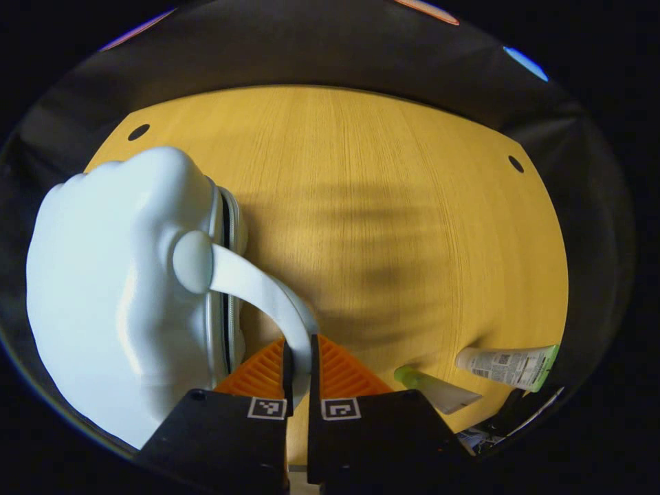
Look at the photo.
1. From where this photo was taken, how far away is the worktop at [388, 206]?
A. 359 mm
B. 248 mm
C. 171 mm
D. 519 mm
B
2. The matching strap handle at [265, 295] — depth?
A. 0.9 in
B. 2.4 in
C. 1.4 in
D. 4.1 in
D
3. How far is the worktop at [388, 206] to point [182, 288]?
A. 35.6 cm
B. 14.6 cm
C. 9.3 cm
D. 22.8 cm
D
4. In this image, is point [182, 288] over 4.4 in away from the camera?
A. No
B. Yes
A
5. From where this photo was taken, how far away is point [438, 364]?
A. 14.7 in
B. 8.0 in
B
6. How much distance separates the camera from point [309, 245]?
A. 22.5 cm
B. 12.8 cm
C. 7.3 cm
A
